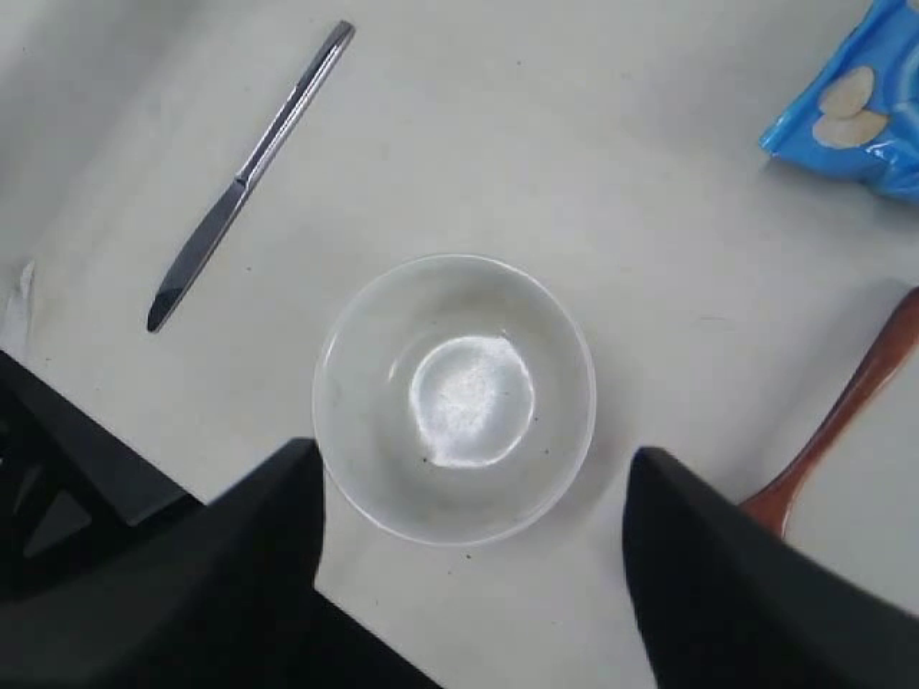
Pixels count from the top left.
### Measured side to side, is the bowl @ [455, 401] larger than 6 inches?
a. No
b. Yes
a. No

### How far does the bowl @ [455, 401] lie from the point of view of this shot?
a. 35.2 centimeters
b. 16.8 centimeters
a. 35.2 centimeters

